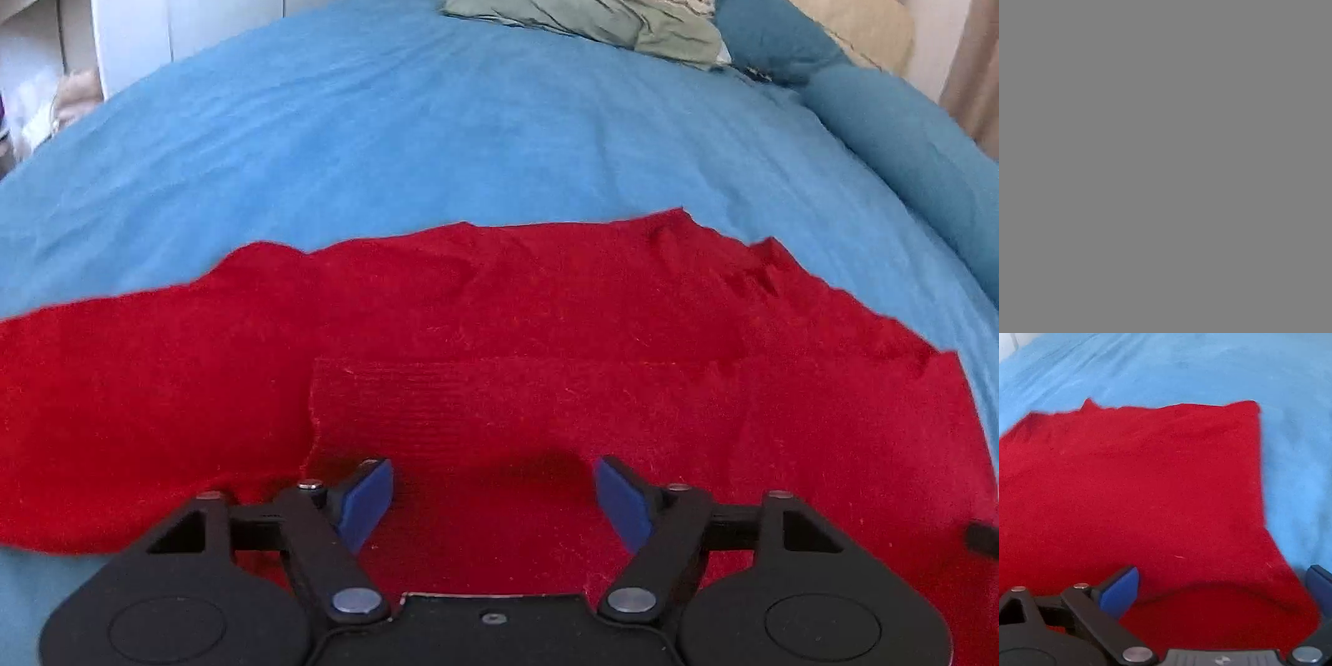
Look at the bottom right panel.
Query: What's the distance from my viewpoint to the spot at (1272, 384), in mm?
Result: 284 mm
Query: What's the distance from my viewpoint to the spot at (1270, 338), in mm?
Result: 433 mm
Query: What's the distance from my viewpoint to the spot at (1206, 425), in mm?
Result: 225 mm
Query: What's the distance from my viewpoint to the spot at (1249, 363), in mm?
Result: 347 mm
